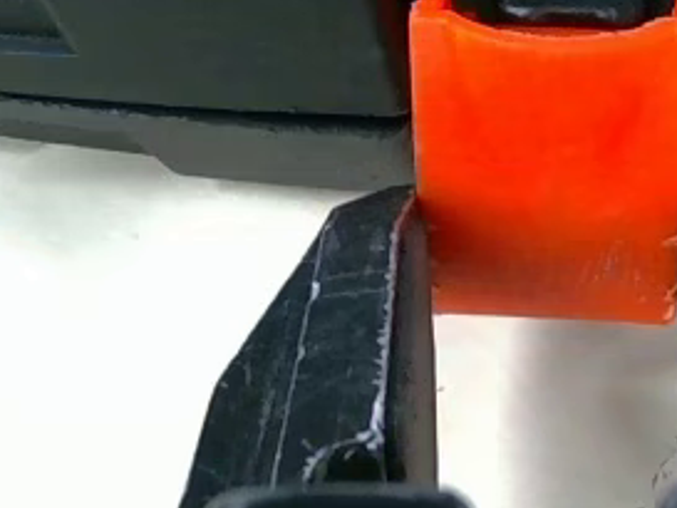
Q: Quick one: depth of pixel (83, 231)?
A: 5.7 inches, roughly.
Q: How far into the scene is pixel (333, 318), counting from the camera?
A: It's 3.1 inches away.
Q: Measure how far pixel (405, 8) and pixel (78, 162) are from each other.
A: I'd say 2.8 inches.
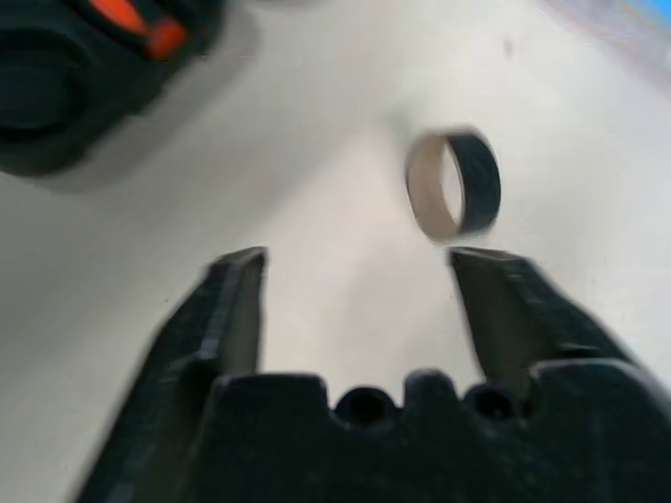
Q: Quick one: depth of pixel (347, 339)?
A: 7.3 inches, roughly.
Q: How far into the scene is pixel (115, 60), counting from the camera?
A: It's 7.0 inches away.
Q: Measure how far pixel (143, 65) and pixel (347, 339) are from each other.
A: I'd say 5.9 inches.
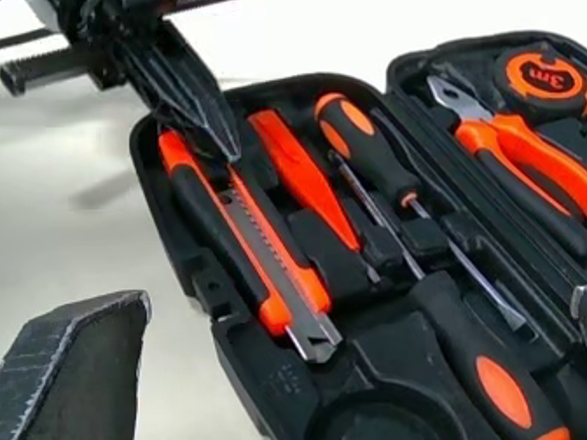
Q: Quick one: depth of pixel (42, 140)?
A: 14.8 inches, roughly.
Q: How far into the scene is pixel (124, 201), counting from the camera?
A: It's 13.6 inches away.
Q: Measure how far pixel (65, 411) and pixel (437, 189) are from each other.
A: I'd say 11.2 inches.
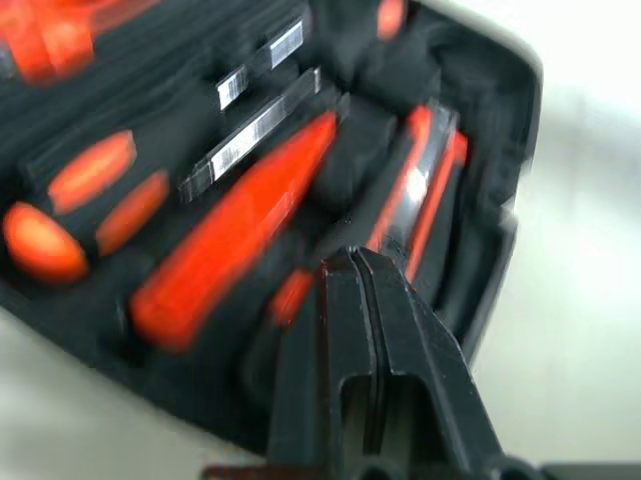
Q: Quick one: depth of pixel (579, 152)?
A: 8.3 inches, roughly.
Q: How far into the scene is pixel (465, 65), counting from the camera?
A: It's 7.8 inches away.
Q: Measure how far pixel (153, 174) and pixel (399, 306) are from each other.
A: I'd say 3.4 inches.
